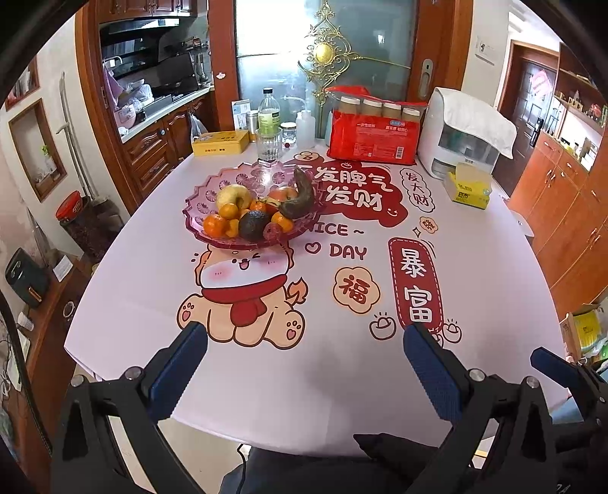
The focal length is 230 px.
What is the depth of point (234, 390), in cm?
27.5
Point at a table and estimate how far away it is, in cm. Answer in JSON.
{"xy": [151, 274], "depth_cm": 39.1}
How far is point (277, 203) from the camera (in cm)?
37.8
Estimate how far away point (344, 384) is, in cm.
28.6
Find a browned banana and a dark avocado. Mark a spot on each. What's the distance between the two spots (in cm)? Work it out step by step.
Browned banana: pixel (300, 193), depth ≈ 42.9 cm
Dark avocado: pixel (252, 224), depth ≈ 38.9 cm
Offset in the image plane ≈ 10.2 cm
Depth offset = 42.9 - 38.9 = 4.0 cm
Distance = √(offset in the image plane² + depth offset²) = √(10.2² + 4.0²) = 11.0 cm
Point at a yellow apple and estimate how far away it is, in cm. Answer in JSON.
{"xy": [233, 195], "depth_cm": 43.2}
